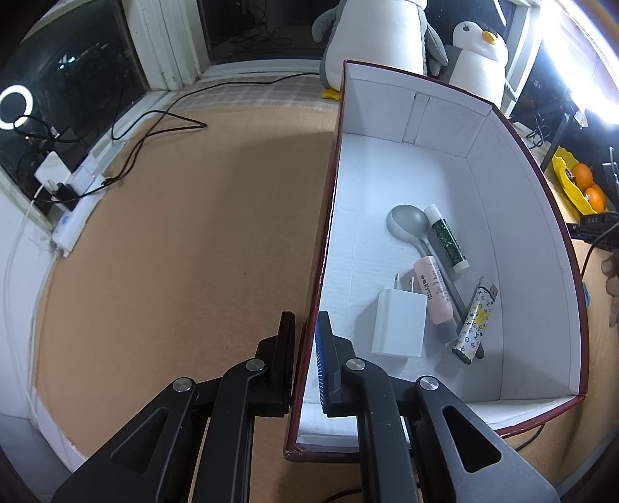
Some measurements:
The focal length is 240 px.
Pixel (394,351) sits 14.5 cm from the camera.
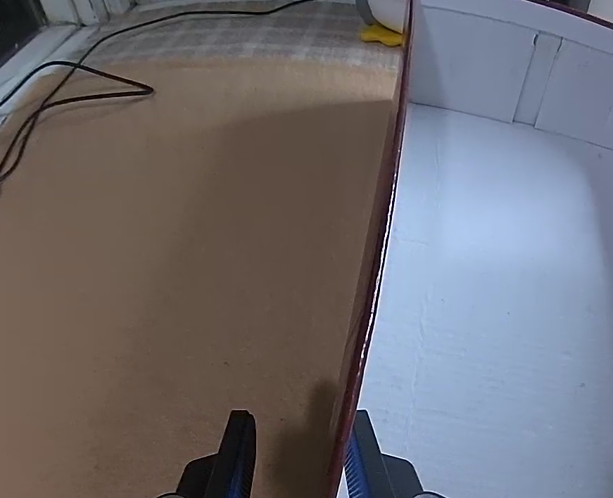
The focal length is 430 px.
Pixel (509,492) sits 14.8 cm from the camera.
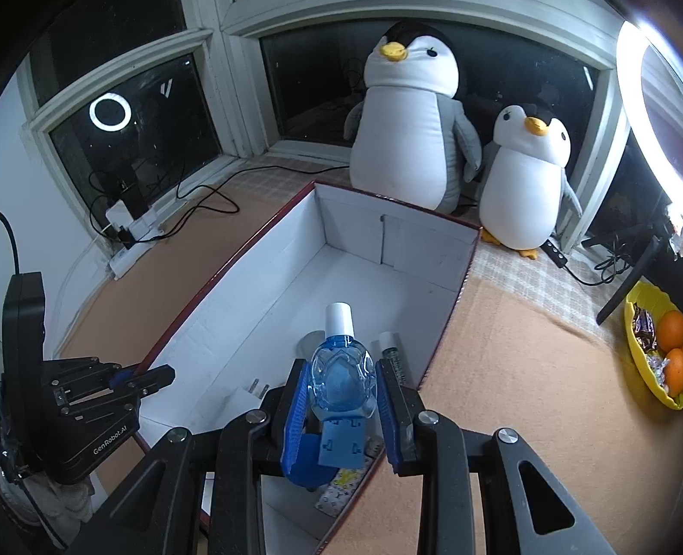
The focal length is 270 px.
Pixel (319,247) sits 35.8 cm from the camera.
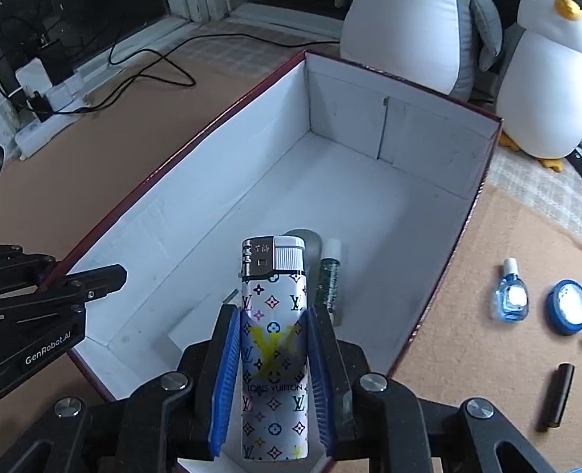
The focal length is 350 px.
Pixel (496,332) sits 24.6 cm from the camera.
